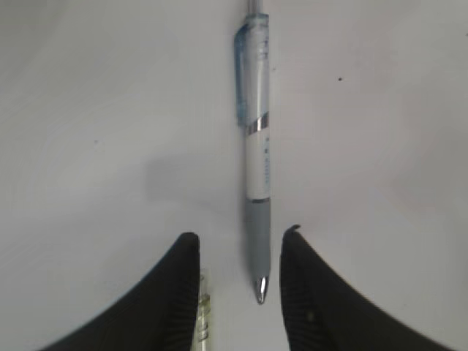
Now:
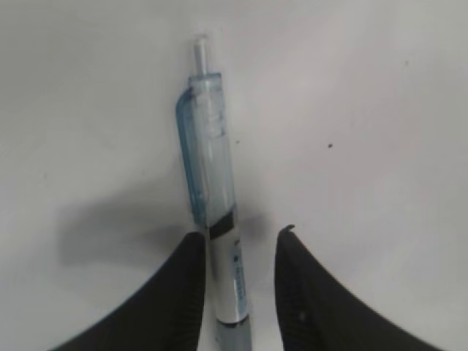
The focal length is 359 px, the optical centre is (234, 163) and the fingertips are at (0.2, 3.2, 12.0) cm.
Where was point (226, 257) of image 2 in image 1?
[258, 148]
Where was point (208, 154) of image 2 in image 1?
[254, 71]
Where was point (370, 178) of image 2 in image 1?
[369, 106]
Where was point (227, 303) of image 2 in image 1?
[255, 182]
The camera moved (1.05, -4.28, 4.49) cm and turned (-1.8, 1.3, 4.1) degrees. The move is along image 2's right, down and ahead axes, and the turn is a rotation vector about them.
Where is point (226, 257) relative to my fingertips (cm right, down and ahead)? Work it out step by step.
In image 1: (258, 148)
Lens distortion: small
Corrected for the turn = (258, 148) rotated by (1.8, -1.3, -4.1) degrees = (248, 135)
Shift in y = 135 - 257 = -122 px
Pixels from centre = 135 - 163 = -28 px
Depth = (focal length * move down - pixels from centre * move ahead) / shift = (359 * (-4.28) - (-28) * 4.49) / (-122) = (-1536.52 - (-125.72)) / (-122) = -1410.8 / (-122) = 11.6 cm
Right of the camera = (x - centre x) * depth / focal length = (226 - 234) * 11.6 / 359 = -0.3 cm
Down from the camera = (y - centre y) * depth / focal length = (257 - 163) * 11.6 / 359 = 3.0 cm
Offset = (right, down, depth) - fingertips = (-0.3, 3.0, 11.6) - (0.2, 3.2, 12.0) = (-0.5, -0.2, -0.4) cm
Between the fingers? yes
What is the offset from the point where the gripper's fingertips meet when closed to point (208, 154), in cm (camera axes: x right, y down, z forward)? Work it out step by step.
In image 1: (254, 71)
Lens distortion: small
Corrected for the turn = (254, 71) rotated by (1.8, -1.3, -4.1) degrees = (239, 58)
Shift in y = 58 - 154 = -96 px
Pixels from centre = 58 - 163 = -105 px
Depth = (focal length * move down - pixels from centre * move ahead) / shift = (359 * (-4.28) - (-105) * 4.49) / (-96) = (-1536.52 - (-471.45)) / (-96) = -1065.07 / (-96) = 11.1 cm
Right of the camera = (x - centre x) * depth / focal length = (208 - 234) * 11.1 / 359 = -0.8 cm
Down from the camera = (y - centre y) * depth / focal length = (154 - 163) * 11.1 / 359 = -0.3 cm
Offset = (right, down, depth) - fingertips = (-0.8, -0.3, 11.1) - (0.2, 3.2, 12.0) = (-1.0, -3.5, -0.9) cm
Between the fingers? no
